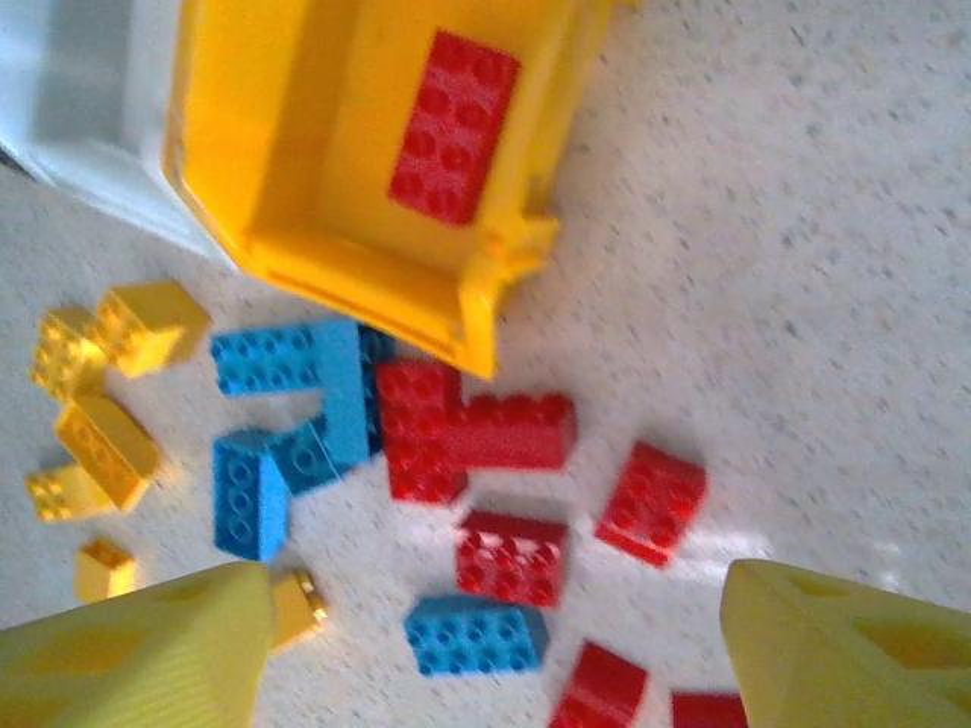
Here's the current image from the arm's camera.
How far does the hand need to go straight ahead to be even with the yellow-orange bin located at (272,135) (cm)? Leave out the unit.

17.1

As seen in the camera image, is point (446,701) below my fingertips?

yes

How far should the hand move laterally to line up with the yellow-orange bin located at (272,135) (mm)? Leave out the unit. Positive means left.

84

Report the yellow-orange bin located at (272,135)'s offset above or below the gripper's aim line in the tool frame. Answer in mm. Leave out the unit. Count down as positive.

-53

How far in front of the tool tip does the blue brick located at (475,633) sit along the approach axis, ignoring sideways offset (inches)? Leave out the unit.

4.8

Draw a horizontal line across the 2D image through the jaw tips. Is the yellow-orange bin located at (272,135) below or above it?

above

